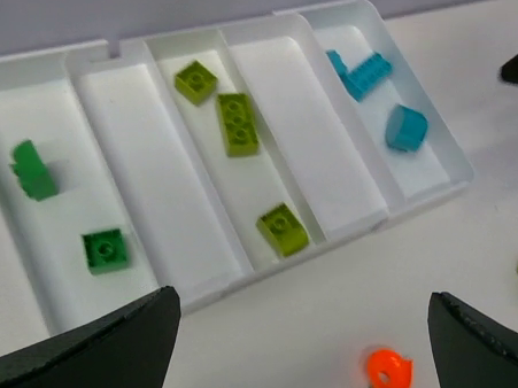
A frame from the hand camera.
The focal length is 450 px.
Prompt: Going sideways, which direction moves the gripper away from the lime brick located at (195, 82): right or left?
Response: right

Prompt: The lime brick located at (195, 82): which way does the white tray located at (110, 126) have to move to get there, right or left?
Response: right

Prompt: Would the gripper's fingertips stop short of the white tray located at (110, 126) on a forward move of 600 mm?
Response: nope

